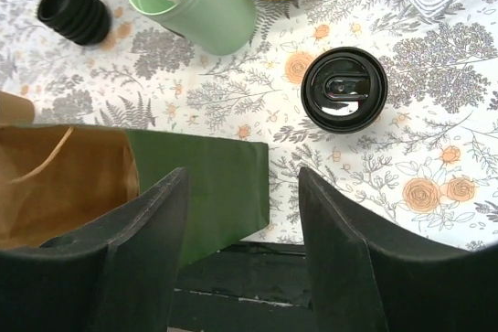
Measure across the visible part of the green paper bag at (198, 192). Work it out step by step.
Physical size: about 10.9 cm
Opposite edges: (197, 136), (200, 258)
Apparent size = sqrt((200 - 197)^2 + (258 - 136)^2) = 122 px
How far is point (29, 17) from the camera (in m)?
0.749
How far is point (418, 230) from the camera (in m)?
0.411
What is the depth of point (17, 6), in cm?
77.0
